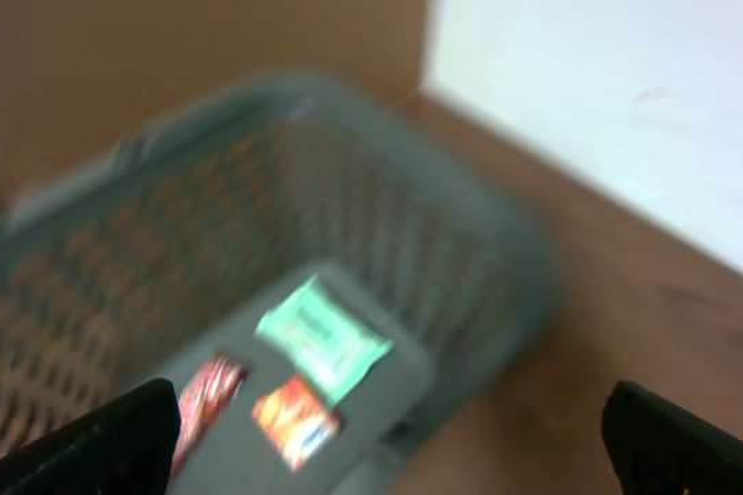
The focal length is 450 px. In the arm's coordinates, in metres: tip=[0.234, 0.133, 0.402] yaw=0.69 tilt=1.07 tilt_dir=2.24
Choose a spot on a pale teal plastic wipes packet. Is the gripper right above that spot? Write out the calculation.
Pale teal plastic wipes packet: pixel (327, 342)
Spot straight below the gripper: below the image
Gap right in the image ≈ -0.053 m
Gap up in the image ≈ 0.168 m
Image right, in the arm's axes = (cos(yaw), sin(yaw)) = (cos(0.69), sin(0.69)) = (0.771, 0.637)
Image up, in the arm's axes = (-sin(yaw), cos(yaw)) = (-0.637, 0.771)
Move = gap right × image right + gap up × image up = -0.053 × (0.771, 0.637) + 0.168 × (-0.637, 0.771) = (-0.148, 0.096) m
Target = tip + move = (0.234, 0.133) + (-0.148, 0.096) = (0.086, 0.229) m
Distance to move = √((-0.148)² + 0.096²) = 0.176 m
Lined up (within 0.02 m)? 0.176 ≥ 0.02, so no
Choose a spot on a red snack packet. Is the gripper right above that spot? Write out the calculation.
Red snack packet: pixel (208, 392)
Spot straight below the gripper: below the image
Gap right in the image ≈ -0.168 m
Gap up in the image ≈ 0.112 m
Image right, in the arm's axes = (cos(yaw), sin(yaw)) = (cos(0.69), sin(0.69)) = (0.771, 0.637)
Image up, in the arm's axes = (-sin(yaw), cos(yaw)) = (-0.637, 0.771)
Move = gap right × image right + gap up × image up = -0.168 × (0.771, 0.637) + 0.112 × (-0.637, 0.771) = (-0.201, -0.021) m
Target = tip + move = (0.234, 0.133) + (-0.201, -0.021) = (0.033, 0.112) m
Distance to move = √((-0.201)² + (-0.021)²) = 0.202 m
Lined up (within 0.02 m)? 0.202 ≥ 0.02, so no
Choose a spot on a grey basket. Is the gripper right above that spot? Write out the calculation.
Grey basket: pixel (279, 179)
Spot straight below the gripper: below the image
Gap right in the image ≈ -0.099 m
Gap up in the image ≈ 0.280 m
Image right, in the arm's axes = (cos(yaw), sin(yaw)) = (cos(0.69), sin(0.69)) = (0.771, 0.637)
Image up, in the arm's axes = (-sin(yaw), cos(yaw)) = (-0.637, 0.771)
Move = gap right × image right + gap up × image up = -0.099 × (0.771, 0.637) + 0.280 × (-0.637, 0.771) = (-0.255, 0.153) m
Target = tip + move = (0.234, 0.133) + (-0.255, 0.153) = (-0.021, 0.286) m
Distance to move = √((-0.255)² + 0.153²) = 0.297 m
Lined up (within 0.02 m)? 0.297 ≥ 0.02, so no
